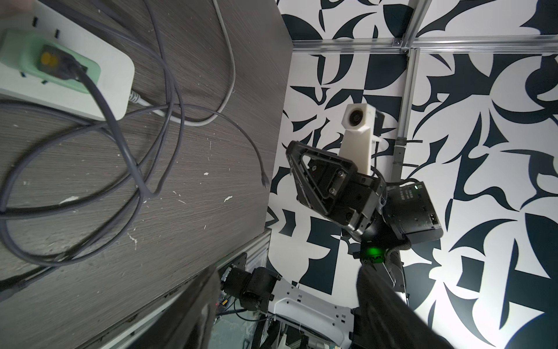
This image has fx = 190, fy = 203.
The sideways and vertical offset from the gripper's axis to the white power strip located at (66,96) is 8.0 inches to the left and 2.4 inches up.
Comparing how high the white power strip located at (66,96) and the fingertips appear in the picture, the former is higher.
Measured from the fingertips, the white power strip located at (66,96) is 9.8 inches away.
